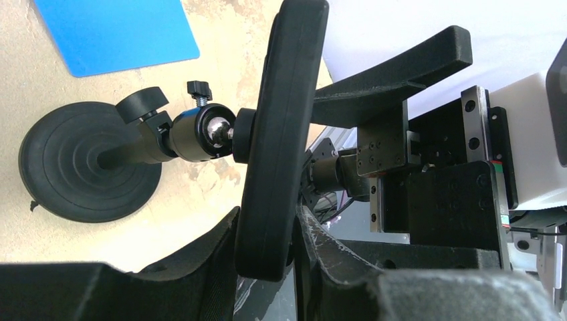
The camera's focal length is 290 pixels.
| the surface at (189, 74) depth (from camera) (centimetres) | 36.9 |
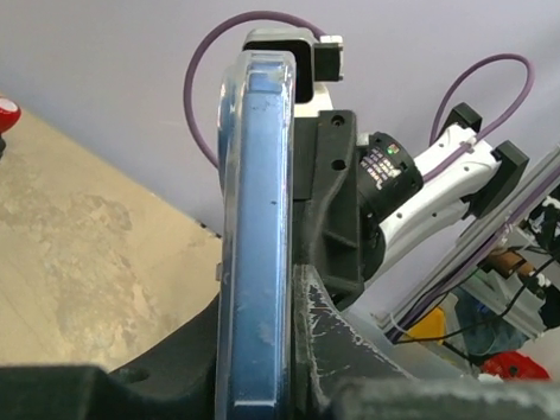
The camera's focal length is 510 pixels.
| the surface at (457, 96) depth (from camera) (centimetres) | 72.9 |
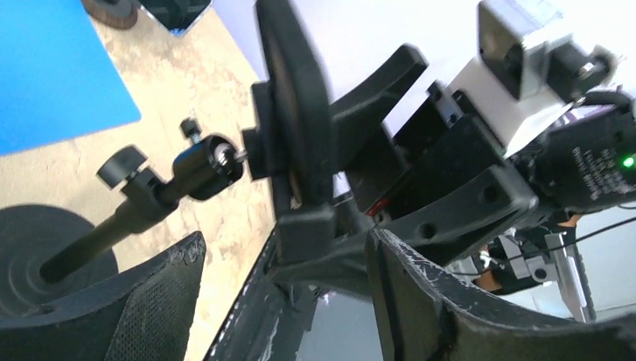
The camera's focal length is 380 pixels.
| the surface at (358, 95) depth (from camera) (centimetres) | 23.1 |
